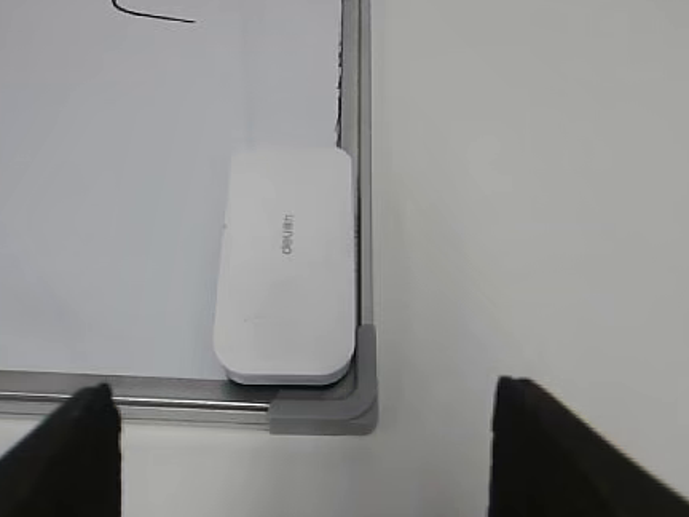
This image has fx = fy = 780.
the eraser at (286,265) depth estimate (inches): 13.6
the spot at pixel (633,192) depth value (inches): 16.7
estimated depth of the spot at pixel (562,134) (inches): 17.6
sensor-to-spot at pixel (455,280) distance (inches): 15.3
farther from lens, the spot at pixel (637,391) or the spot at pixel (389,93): spot at pixel (389,93)
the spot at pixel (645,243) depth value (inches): 15.9
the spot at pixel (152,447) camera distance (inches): 13.1
